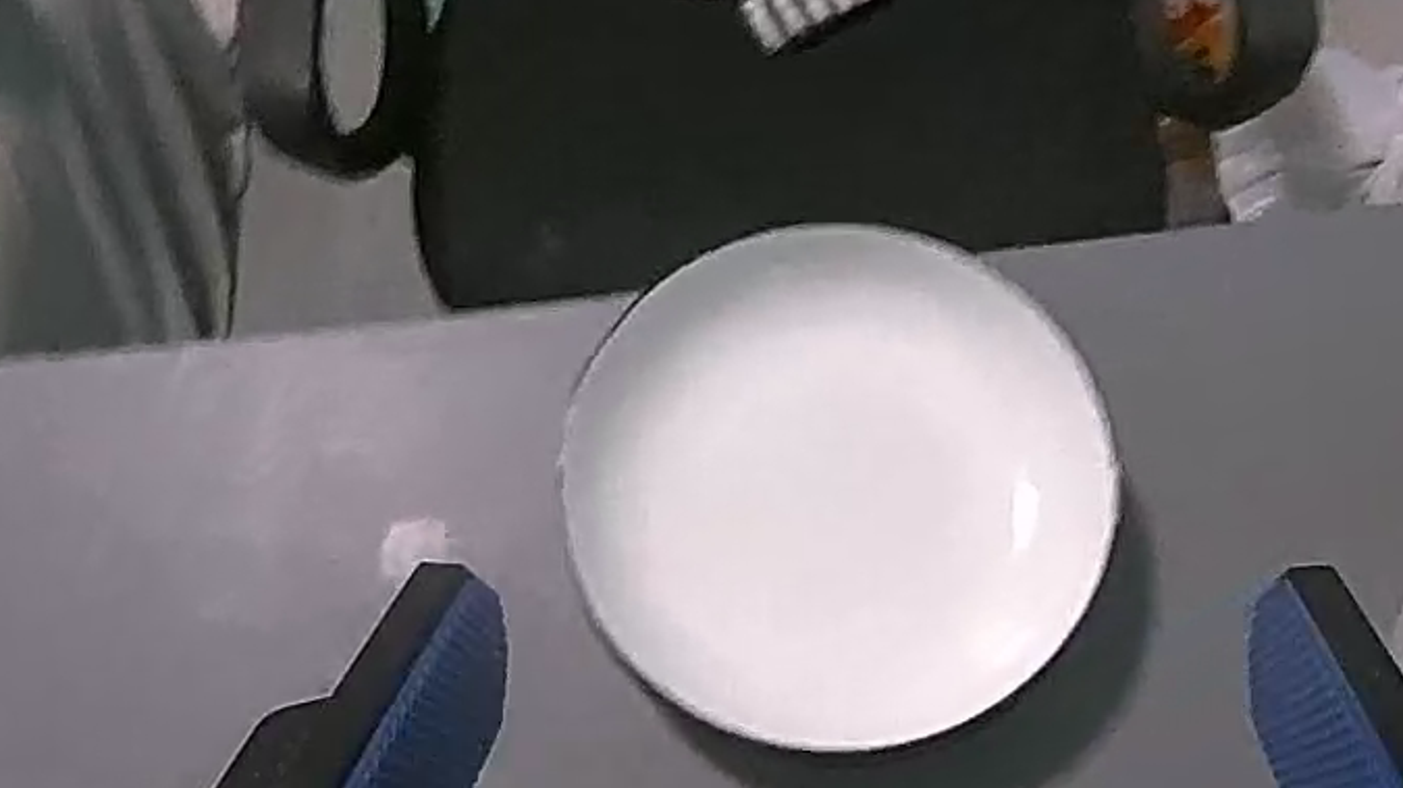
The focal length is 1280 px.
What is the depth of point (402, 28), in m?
0.789
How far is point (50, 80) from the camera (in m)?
0.894
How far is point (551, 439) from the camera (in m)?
0.437
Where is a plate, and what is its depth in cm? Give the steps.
Location: (836, 452)
Endpoints: (564, 488), (1117, 488)
Size in pixels = 1117 - 564 = 553 px
True size ≈ 17.3 cm
Depth = focal length · true size / size in pixels = 1280 · 17.3 / 553 = 40.0 cm
